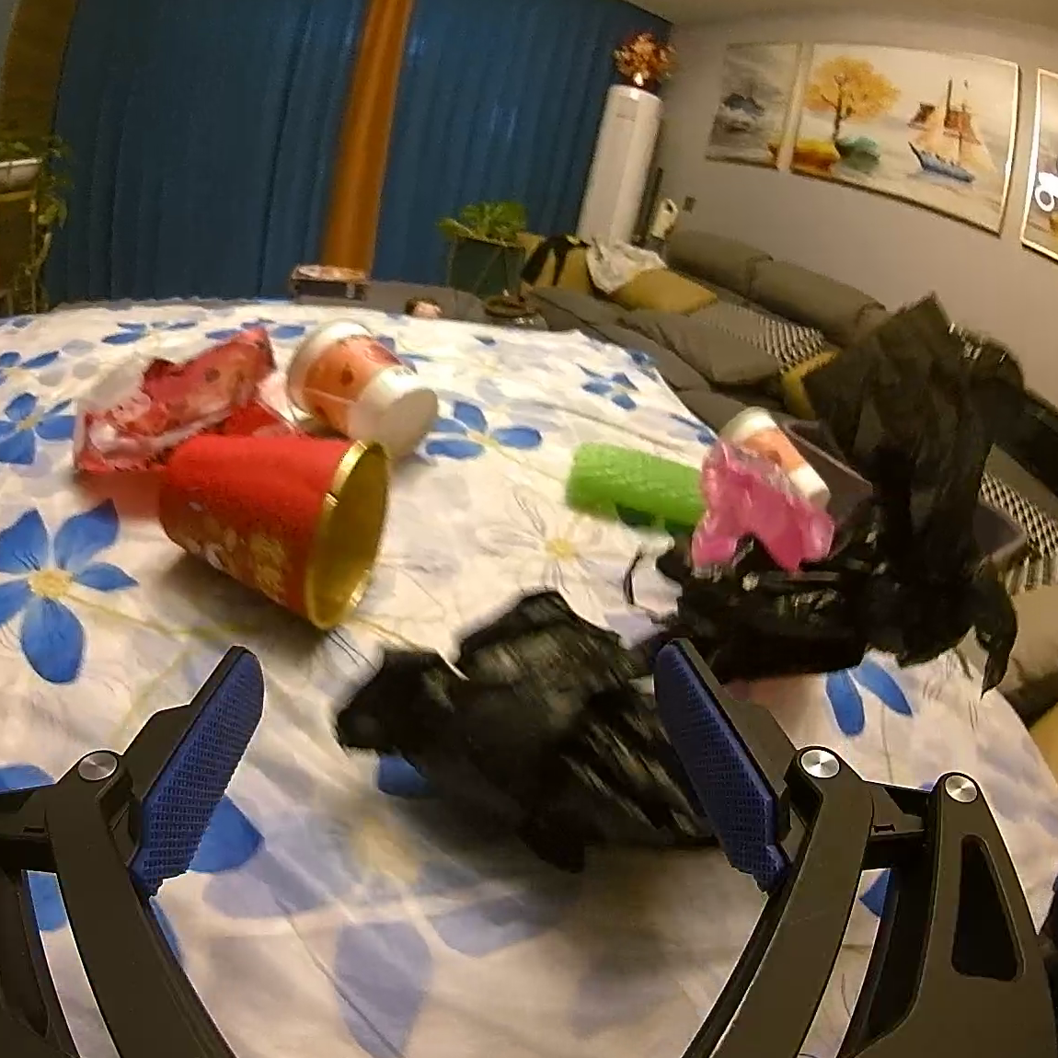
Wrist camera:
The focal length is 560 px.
Operator: Would the red paper cup at pixel <284, 514> need a longer hook than the orange-and-white paper cup at pixel <346, 377> to pull it in to the camera?
Robot: no
Operator: If the wrist camera were aimed at the red printed wrapper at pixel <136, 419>, which way should it pan to aim at the orange-and-white paper cup at pixel <346, 377>, left or right?
Robot: right
Operator: If the robot visits the orange-and-white paper cup at pixel <346, 377> first and then the red printed wrapper, which way does it travel between them, left or right?
Robot: left
Operator: Which direction should the red paper cup at pixel <284, 514> be pushed, toward the camera or away from the camera, so it ends up the same distance from the lens as the orange-and-white paper cup at pixel <346, 377>?
Robot: away from the camera
